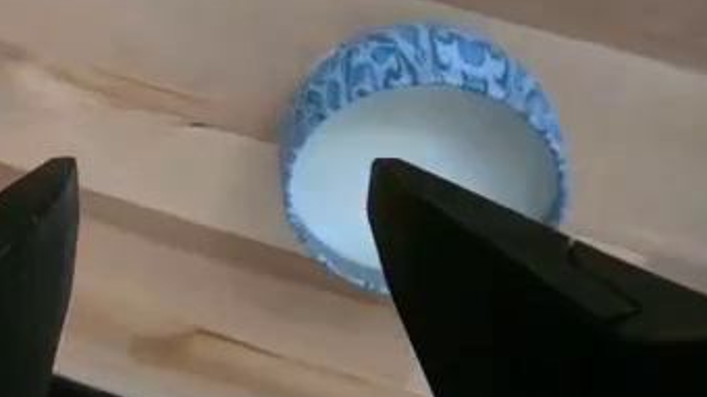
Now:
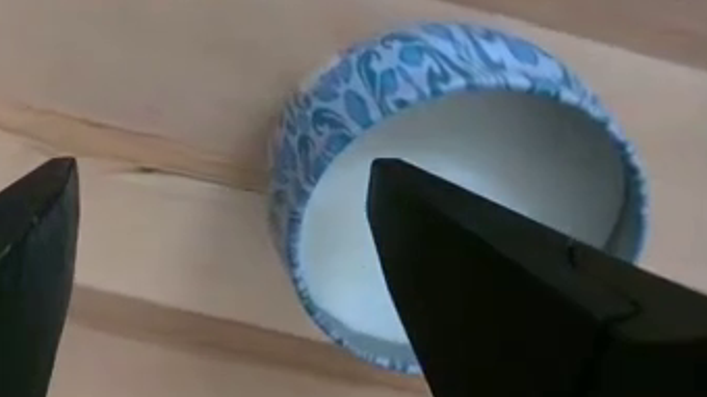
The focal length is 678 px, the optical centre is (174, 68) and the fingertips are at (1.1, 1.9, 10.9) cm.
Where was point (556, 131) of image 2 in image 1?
[482, 121]
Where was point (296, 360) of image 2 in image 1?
[305, 276]
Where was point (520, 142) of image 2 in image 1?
[452, 129]
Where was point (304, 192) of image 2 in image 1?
[292, 154]
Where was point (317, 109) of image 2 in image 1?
[310, 90]
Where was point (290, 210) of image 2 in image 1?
[277, 162]
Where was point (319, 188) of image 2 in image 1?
[303, 152]
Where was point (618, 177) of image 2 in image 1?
[544, 158]
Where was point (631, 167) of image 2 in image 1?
[552, 150]
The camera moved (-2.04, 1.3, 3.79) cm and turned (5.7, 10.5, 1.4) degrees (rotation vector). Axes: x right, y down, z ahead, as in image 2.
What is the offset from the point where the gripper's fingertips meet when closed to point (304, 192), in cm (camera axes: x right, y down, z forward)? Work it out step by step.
In image 1: (292, 154)
Lens distortion: small
With the camera's turn undone = (292, 154) rotated by (-5.7, -10.5, -1.4) degrees = (170, 221)
Parallax in x = 170 - 304 = -134 px
Pixels from centre = 170 - 174 = -4 px
Depth = (focal length · move right - pixels from centre · move ahead) / parallax = (678 · (-2.04) - (-4) · 3.79) / (-134) = (-1383.12 - (-15.16)) / (-134) = -1367.96 / (-134) = 10.2 cm
Right of the camera = (x - centre x) · depth / focal length = (304 - 174) · 10.2 / 678 = 2.0 cm
Down from the camera = (y - centre y) · depth / focal length = (192 - 68) · 10.2 / 678 = 1.9 cm
From the fingertips = (right, down, depth) - fingertips = (2.0, 1.9, 10.2) - (1.1, 1.9, 10.9) = (0.9, 0.0, -0.7) cm
Would the fingertips close on that exact spot? yes
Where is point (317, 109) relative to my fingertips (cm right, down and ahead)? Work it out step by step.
In image 1: (310, 90)
Lens distortion: small
With the camera's turn undone = (310, 90) rotated by (-5.7, -10.5, -1.4) degrees = (186, 155)
Parallax in x = 186 - 317 = -131 px
Pixels from centre = 186 - 174 = 12 px
Depth = (focal length · move right - pixels from centre · move ahead) / parallax = (678 · (-2.04) - 12 · 3.79) / (-131) = (-1383.12 - 45.48) / (-131) = -1428.6 / (-131) = 10.9 cm
Right of the camera = (x - centre x) · depth / focal length = (317 - 174) · 10.9 / 678 = 2.3 cm
Down from the camera = (y - centre y) · depth / focal length = (109 - 68) · 10.9 / 678 = 0.7 cm
From the fingertips = (right, down, depth) - fingertips = (2.3, 0.7, 10.9) - (1.1, 1.9, 10.9) = (1.2, -1.2, 0.0) cm
Would the fingertips close on that exact spot? maybe
